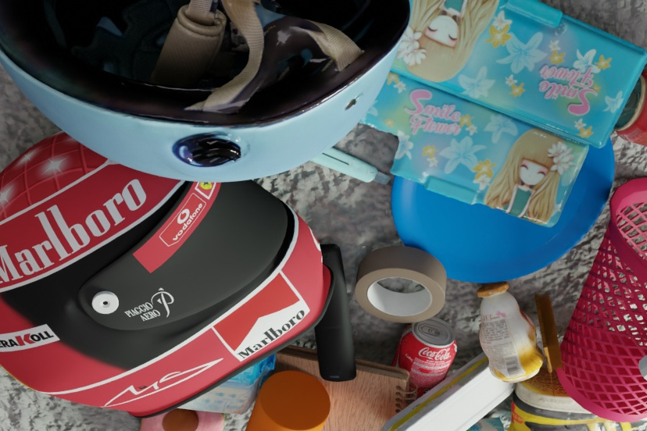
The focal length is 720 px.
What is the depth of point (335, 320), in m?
0.737
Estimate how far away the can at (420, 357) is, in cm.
82.0
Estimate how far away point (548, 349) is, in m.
0.780
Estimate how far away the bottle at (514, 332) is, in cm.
79.6
